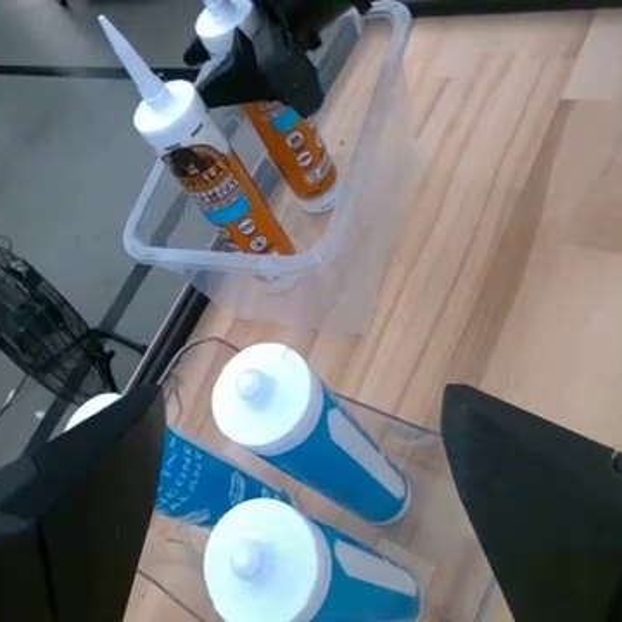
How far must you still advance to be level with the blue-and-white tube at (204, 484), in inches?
~6.5 in
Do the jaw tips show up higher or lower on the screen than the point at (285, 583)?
higher
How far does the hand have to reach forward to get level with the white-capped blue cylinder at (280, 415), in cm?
~10.9 cm
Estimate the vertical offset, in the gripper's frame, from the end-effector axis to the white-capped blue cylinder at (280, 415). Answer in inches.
2.5 in down
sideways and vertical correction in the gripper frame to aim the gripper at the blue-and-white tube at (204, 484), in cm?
4.0 cm left, 13.9 cm down
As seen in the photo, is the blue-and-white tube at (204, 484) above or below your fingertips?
below
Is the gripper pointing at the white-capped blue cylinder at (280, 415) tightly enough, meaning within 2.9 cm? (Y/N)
N
